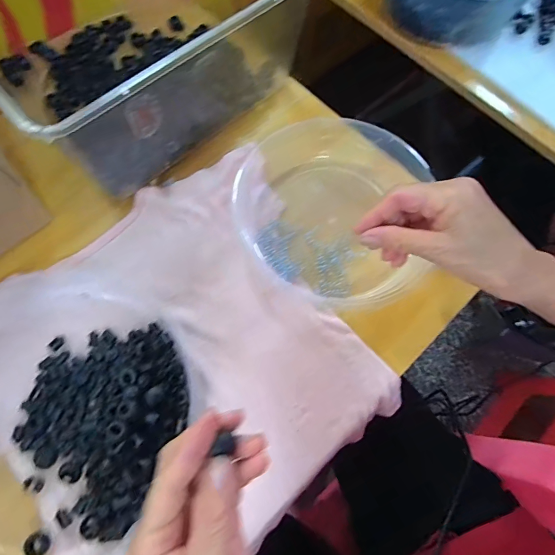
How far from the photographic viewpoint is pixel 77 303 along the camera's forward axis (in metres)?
0.355

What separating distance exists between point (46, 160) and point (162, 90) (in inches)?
5.72

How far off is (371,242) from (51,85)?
1.403ft

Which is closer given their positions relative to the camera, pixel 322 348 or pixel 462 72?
pixel 322 348

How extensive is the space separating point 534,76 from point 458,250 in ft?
1.616

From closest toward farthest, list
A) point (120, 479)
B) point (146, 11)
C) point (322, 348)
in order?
point (120, 479) < point (322, 348) < point (146, 11)

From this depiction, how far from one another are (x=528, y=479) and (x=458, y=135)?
2.288ft

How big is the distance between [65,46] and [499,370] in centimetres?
96.1

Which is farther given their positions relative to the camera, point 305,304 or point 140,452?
point 305,304

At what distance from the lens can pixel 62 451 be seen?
314 millimetres

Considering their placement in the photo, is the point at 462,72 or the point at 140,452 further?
the point at 462,72

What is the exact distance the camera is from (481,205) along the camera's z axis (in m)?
0.264

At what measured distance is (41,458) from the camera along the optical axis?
310 millimetres

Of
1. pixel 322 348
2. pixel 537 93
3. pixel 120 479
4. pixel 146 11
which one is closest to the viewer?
pixel 120 479

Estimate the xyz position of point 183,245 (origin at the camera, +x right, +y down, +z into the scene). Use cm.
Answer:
(-9.7, -3.3, 37.9)

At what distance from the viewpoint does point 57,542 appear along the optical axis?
0.968 feet

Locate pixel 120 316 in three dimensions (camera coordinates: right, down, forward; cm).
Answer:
(-14.9, 3.6, 35.2)

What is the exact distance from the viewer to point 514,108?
513 mm

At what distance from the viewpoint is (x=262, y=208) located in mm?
397

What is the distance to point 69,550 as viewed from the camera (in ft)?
0.967

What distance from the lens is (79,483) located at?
0.305 m

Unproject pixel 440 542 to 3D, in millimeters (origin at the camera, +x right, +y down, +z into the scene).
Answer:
(163, 265, 389)

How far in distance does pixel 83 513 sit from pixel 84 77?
467 mm
